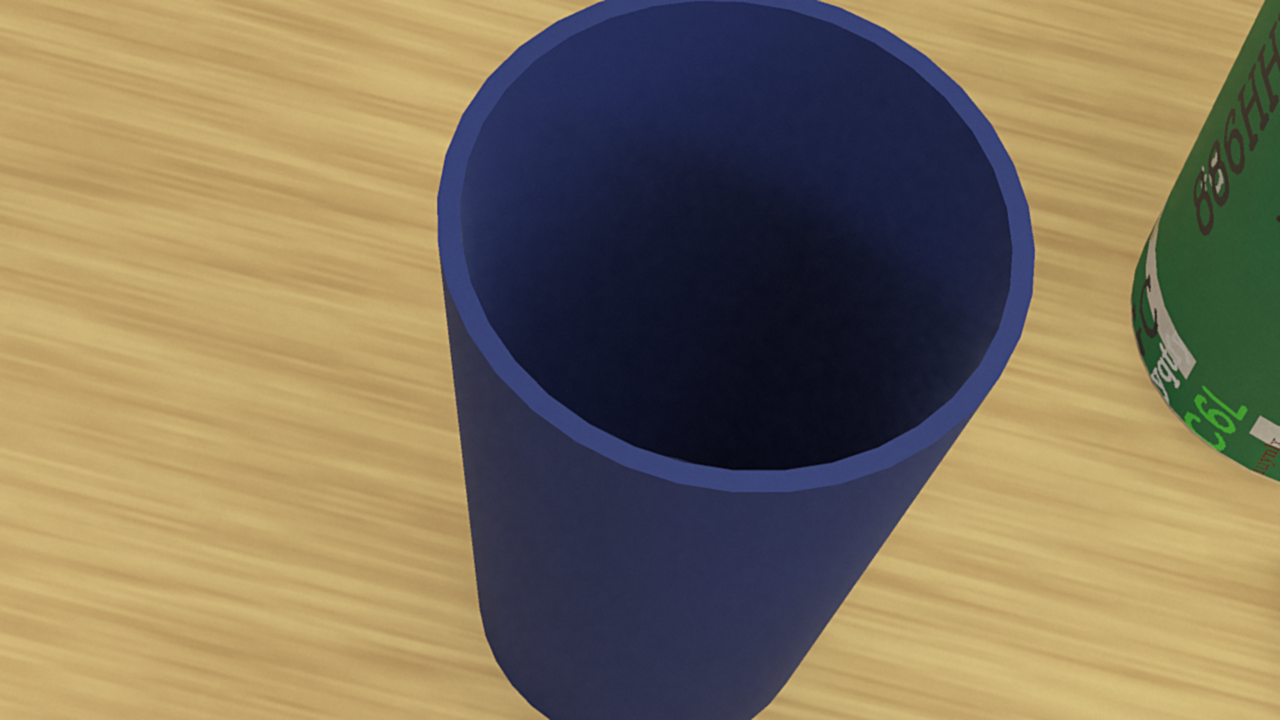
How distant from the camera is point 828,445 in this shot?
17.11 inches

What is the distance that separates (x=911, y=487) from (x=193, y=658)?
136mm

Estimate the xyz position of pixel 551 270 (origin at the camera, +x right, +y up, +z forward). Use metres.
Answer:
(-0.013, 0.013, 0.412)

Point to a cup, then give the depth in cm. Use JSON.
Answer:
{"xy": [710, 324], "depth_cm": 43.5}

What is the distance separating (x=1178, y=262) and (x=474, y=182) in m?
0.148

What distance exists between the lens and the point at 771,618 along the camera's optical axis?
38.9 centimetres

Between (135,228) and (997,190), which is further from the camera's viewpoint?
(135,228)

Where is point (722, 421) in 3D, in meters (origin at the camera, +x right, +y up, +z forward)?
(0.013, -0.010, 0.454)

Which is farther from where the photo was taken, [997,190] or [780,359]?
[780,359]

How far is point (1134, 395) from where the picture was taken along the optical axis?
486 millimetres

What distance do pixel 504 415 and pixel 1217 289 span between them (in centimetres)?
15.0

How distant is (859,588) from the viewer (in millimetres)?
462

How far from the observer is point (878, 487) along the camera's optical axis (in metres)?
0.350

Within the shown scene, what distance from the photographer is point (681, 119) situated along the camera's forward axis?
39.6 cm

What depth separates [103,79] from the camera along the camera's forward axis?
1.628 feet

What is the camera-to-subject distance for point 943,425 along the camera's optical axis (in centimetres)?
34.7

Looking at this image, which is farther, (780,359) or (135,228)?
(135,228)

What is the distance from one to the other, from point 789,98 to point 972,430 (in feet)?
0.352
